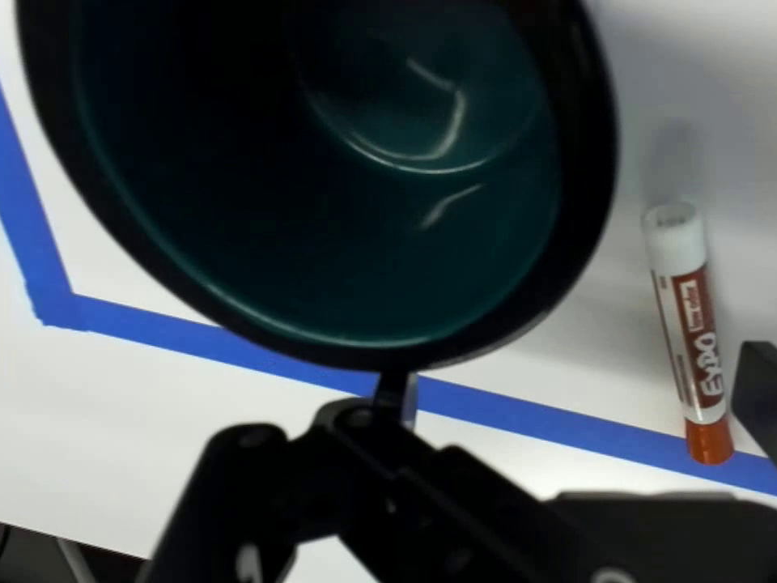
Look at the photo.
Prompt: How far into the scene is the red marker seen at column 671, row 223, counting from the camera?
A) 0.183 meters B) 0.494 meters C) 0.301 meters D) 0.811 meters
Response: A) 0.183 meters

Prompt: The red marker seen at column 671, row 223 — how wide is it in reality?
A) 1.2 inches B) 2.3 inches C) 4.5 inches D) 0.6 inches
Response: D) 0.6 inches

